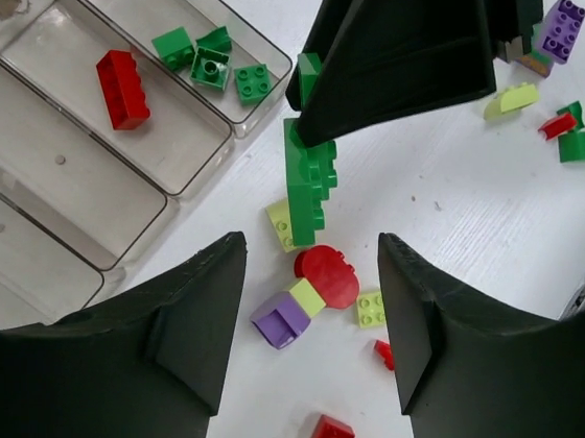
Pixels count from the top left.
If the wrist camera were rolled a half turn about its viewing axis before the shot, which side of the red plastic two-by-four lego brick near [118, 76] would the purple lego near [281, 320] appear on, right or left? left
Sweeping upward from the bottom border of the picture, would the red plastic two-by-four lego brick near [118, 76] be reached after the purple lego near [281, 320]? yes
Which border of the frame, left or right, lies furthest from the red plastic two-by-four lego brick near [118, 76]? right
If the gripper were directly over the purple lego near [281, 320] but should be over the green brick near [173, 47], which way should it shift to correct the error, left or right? left
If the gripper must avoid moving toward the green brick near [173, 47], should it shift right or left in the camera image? right
